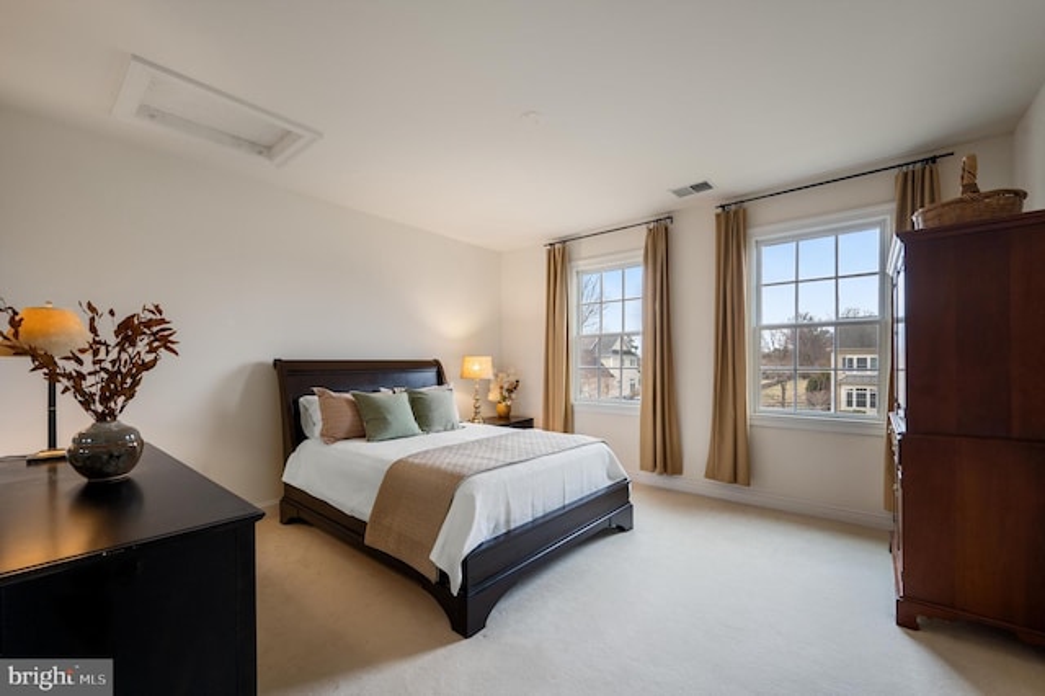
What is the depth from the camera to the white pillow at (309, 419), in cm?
343.9
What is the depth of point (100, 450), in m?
1.506
